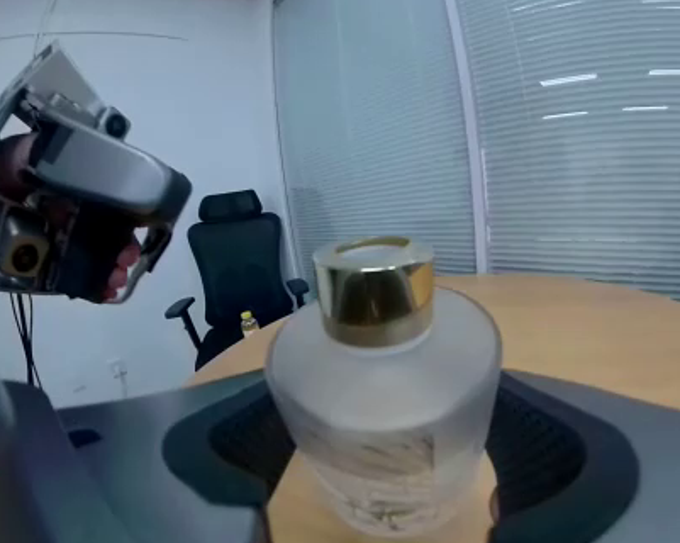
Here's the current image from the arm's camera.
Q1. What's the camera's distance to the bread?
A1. can't see any bread

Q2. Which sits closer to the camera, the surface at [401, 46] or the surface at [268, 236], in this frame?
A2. the surface at [401, 46]

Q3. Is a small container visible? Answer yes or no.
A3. yes

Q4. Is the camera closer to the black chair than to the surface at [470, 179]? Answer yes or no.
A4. no

